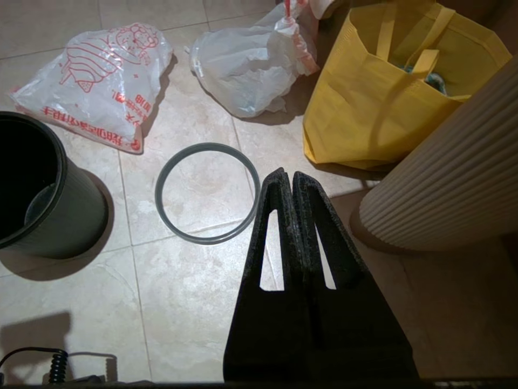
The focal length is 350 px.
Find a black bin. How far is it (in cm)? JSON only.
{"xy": [7, 196], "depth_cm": 76.0}
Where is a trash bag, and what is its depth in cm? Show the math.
Position in the image: (250, 61)
Edge pixels: (247, 27), (280, 110)
Apparent size = sqrt((280 - 247)^2 + (110 - 27)^2) = 89 px
Real size ≈ 21.1 cm
Depth = focal length * real size / apparent size = 350 * 21.1 / 89 = 83.0 cm
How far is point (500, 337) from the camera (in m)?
0.783
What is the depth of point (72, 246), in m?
0.737
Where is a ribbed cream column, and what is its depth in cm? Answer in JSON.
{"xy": [509, 166], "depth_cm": 37.6}
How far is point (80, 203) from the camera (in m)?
0.680
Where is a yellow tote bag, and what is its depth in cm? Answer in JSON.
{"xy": [377, 109], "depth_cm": 64.7}
